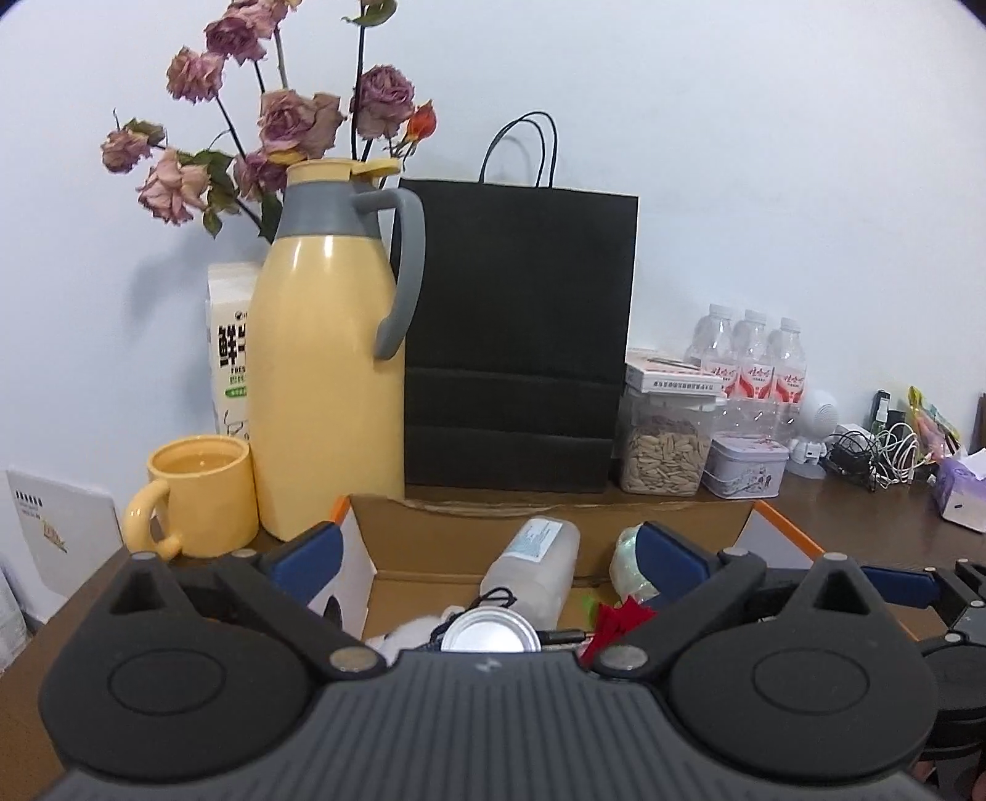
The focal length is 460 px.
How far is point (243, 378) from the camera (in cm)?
40.4
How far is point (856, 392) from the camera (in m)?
0.613
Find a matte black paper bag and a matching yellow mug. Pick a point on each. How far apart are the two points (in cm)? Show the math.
Matte black paper bag: pixel (518, 333), depth ≈ 46.7 cm
Matching yellow mug: pixel (204, 493), depth ≈ 30.2 cm
Difference in the image plane ≈ 28.8 cm
Depth difference = 46.7 - 30.2 = 16.5 cm
Total distance = √(difference in the image plane² + depth difference²) = √(28.8² + 16.5²) = 33.2 cm
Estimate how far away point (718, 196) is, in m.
0.529
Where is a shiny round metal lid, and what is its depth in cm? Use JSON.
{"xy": [492, 630], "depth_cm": 18.1}
